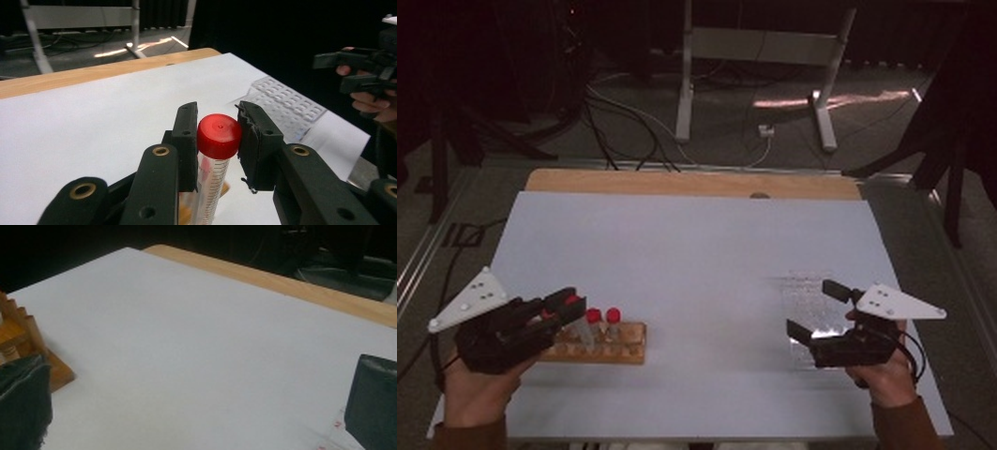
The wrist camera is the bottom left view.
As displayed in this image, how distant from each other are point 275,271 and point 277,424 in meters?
1.612

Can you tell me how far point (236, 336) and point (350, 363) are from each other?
133 mm

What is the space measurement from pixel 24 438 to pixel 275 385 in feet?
0.950

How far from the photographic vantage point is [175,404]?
0.309 m

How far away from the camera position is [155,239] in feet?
5.289

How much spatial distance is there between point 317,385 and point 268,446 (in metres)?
0.097

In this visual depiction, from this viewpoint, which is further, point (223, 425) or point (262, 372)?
point (262, 372)

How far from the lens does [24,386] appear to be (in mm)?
68

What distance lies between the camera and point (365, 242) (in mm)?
1559

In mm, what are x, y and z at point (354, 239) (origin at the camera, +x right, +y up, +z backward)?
(798, 506, -1668)

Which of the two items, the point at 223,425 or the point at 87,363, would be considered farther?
the point at 87,363

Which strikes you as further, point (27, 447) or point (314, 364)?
point (314, 364)

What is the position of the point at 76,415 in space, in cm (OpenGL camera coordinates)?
(-12.6, -8.1, -29.7)

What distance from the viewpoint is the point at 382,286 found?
180.4 cm

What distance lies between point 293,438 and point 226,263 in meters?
0.446

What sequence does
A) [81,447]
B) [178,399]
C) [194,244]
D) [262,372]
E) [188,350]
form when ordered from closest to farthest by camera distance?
[81,447], [178,399], [262,372], [188,350], [194,244]

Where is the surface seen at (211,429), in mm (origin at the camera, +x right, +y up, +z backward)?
(11, -87, -283)

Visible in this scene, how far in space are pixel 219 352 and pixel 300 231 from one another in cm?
172.8

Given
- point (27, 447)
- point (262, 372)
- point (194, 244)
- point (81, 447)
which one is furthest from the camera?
point (194, 244)

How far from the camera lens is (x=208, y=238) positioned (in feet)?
5.496

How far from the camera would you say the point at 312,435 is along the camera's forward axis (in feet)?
0.913

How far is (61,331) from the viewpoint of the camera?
0.426 metres

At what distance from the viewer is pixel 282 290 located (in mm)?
539
